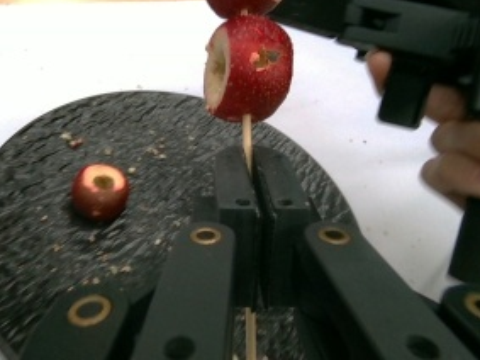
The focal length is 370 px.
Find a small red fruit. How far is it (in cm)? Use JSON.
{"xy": [248, 65], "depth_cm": 8.5}
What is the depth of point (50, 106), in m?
0.264
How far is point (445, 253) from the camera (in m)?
0.258
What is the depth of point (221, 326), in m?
0.050
